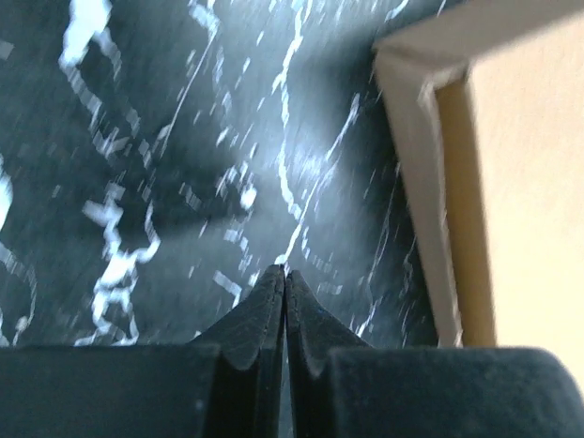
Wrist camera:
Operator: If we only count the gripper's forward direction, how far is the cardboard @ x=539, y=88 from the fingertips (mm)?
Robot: The forward distance from the fingertips along the tool axis to the cardboard @ x=539, y=88 is 20mm.
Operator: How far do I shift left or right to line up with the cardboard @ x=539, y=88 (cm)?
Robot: The left/right displacement of the cardboard @ x=539, y=88 relative to the tool tip is 7.2cm to the right.
